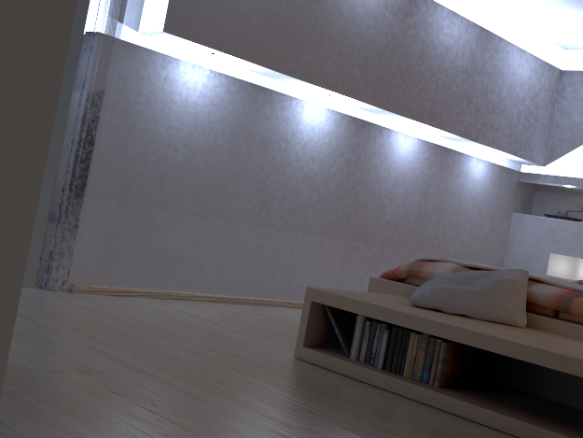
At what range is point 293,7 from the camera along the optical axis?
4739 mm

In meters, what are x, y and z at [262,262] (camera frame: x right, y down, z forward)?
(-0.18, 0.27, 5.13)

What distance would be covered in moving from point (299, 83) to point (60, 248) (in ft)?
5.62

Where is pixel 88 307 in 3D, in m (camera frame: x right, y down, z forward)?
(-0.93, 0.41, 3.90)

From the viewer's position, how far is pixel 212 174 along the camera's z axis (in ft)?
15.7

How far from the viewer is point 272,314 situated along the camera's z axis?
4.85m

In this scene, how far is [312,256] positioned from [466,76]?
180 cm

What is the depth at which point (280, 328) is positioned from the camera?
432 centimetres

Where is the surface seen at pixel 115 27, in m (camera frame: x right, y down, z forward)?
(-0.89, -0.97, 4.24)

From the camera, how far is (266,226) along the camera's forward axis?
5115 mm

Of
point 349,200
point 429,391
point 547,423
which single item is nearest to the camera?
point 547,423

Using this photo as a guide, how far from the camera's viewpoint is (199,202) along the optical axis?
475 centimetres

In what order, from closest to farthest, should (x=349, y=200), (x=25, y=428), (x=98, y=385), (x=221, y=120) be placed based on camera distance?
(x=25, y=428) < (x=98, y=385) < (x=221, y=120) < (x=349, y=200)

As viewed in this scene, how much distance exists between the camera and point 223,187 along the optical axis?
191 inches

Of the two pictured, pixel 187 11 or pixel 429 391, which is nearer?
pixel 429 391

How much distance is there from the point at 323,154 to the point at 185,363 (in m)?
2.61

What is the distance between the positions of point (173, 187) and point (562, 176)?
3.58 m

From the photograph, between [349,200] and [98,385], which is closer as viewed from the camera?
[98,385]

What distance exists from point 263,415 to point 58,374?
2.04 feet

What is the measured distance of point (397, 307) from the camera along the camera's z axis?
10.7 ft

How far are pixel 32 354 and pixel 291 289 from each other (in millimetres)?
2720

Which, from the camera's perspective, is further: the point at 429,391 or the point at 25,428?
the point at 429,391

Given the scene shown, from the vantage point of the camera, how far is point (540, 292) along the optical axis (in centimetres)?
351
